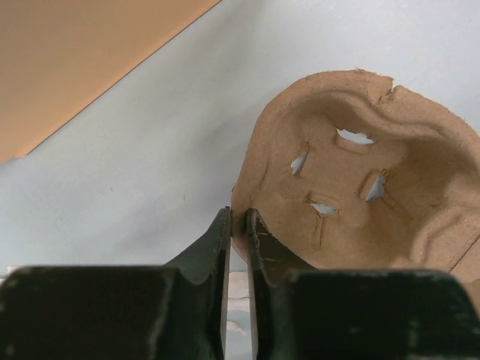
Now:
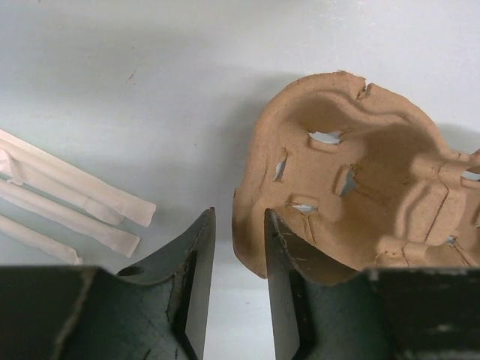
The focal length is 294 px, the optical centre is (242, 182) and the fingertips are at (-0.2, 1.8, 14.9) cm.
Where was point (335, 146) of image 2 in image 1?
[365, 147]
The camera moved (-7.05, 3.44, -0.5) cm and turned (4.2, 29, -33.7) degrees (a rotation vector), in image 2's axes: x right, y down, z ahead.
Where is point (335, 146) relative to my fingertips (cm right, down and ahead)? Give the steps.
Same point in image 1: (365, 147)
Lens distortion: small
Without the rotation = (365, 147) rotated by (-4.2, -29, 33.7) degrees = (210, 197)
Parallax in x = 210 − 335 = -125 px
Pixels from centre = 210 − 242 = -32 px
Depth = (focal length × move right − pixels from centre × move ahead) ÷ parallax = (294 × (-7.05) − (-32) × (-0.5)) ÷ (-125) = (-2072.7 − 16) ÷ (-125) = -2088.7 ÷ (-125) = 16.7 cm
Right of the camera = (x − centre x) × depth ÷ focal length = (335 − 242) × 16.7 ÷ 294 = 5.3 cm
Down from the camera = (y − centre y) × depth ÷ focal length = (146 − 182) × 16.7 ÷ 294 = -2.0 cm
Offset = (right, down, depth) − fingertips = (5.3, -2.0, 16.7) − (-0.2, 1.8, 14.9) = (5.5, -3.8, 1.8) cm
Would the fingertips close on that exact spot? no
